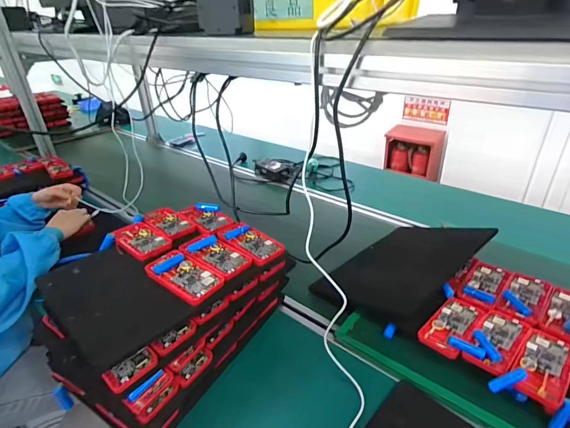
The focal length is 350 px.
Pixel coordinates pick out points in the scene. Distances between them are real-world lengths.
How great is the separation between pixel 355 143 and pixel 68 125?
170.0 centimetres

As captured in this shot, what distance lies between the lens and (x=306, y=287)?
742 millimetres

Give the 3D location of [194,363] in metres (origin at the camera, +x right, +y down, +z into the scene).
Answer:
(-0.136, 0.226, 0.530)

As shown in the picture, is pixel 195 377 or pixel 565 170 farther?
pixel 565 170

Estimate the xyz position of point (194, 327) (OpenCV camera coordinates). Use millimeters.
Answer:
(-134, 168, 521)

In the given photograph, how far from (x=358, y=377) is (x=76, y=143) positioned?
2.034 meters

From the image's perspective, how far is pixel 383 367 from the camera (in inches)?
22.49

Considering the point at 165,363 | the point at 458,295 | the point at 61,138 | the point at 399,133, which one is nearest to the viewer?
the point at 165,363

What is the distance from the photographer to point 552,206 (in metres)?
1.778

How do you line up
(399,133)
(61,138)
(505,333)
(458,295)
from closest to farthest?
(505,333) < (458,295) < (61,138) < (399,133)

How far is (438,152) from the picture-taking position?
222.5 cm

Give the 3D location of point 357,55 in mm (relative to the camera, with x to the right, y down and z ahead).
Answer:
(87, -191, 424)

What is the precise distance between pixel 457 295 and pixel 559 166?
155.0 centimetres

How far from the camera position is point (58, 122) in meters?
1.937

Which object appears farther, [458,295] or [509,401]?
[458,295]

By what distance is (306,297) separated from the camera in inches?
29.23

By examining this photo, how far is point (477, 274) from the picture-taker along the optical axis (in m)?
0.666

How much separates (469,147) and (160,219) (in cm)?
182.4

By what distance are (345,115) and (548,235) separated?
0.521 metres

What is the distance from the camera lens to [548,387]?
1.483 ft

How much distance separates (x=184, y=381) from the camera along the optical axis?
20.10 inches

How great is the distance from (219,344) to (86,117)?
195.4 cm

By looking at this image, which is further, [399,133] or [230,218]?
[399,133]
